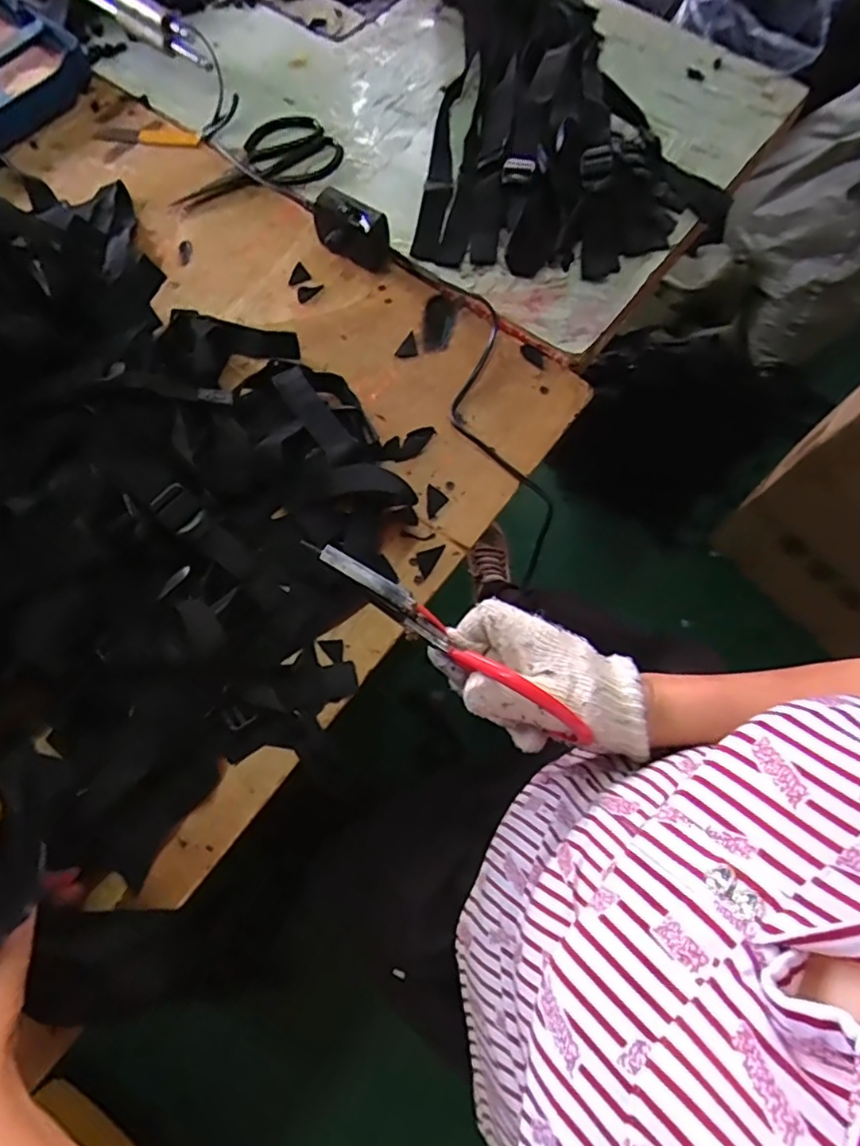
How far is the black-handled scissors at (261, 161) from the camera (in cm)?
60.0
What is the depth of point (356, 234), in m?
0.55
